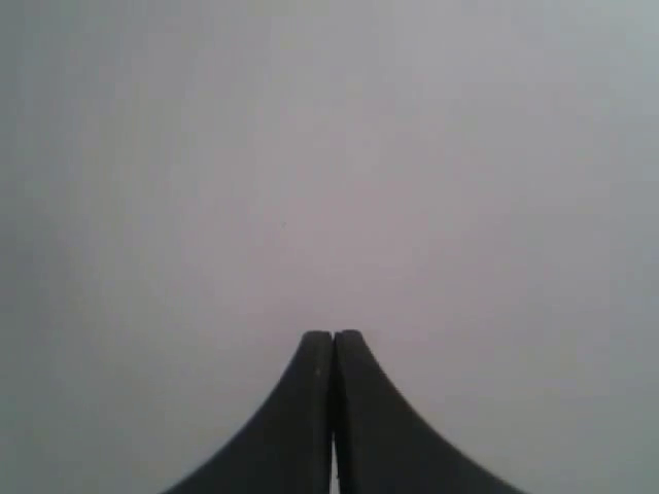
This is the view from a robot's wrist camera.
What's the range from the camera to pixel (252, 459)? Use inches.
Roughly 2.7 in from the viewpoint.
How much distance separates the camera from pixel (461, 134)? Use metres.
Approximately 0.338 m.
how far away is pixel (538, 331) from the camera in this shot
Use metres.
Depth: 0.347 m.
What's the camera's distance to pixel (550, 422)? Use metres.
It's about 0.350 m away.
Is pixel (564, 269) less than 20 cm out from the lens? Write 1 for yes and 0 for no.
0
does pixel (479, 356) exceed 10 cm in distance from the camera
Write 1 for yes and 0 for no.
1
